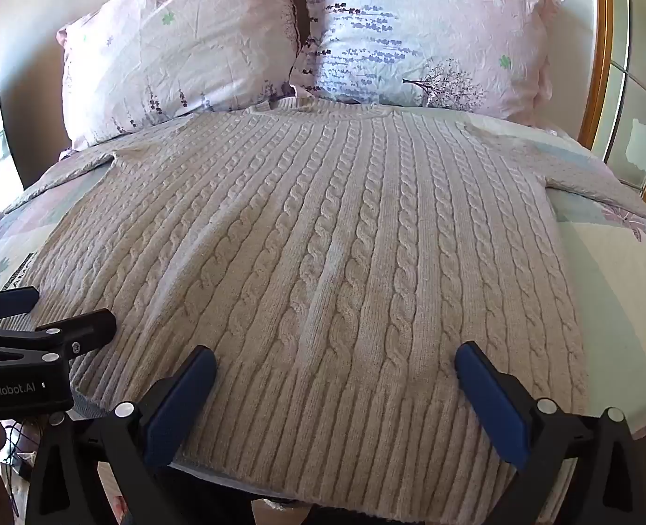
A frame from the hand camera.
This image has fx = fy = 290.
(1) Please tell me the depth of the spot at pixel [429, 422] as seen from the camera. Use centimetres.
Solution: Around 9.1 centimetres
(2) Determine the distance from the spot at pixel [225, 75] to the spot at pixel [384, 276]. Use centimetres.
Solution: Around 42.2 centimetres
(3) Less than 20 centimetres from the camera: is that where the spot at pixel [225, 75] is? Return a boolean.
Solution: False
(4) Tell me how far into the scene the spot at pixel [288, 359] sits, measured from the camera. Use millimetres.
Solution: Around 115 millimetres
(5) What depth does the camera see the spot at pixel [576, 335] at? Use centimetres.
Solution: Around 10.7 centimetres
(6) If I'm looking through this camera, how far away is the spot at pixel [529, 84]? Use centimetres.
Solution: Around 32.6 centimetres
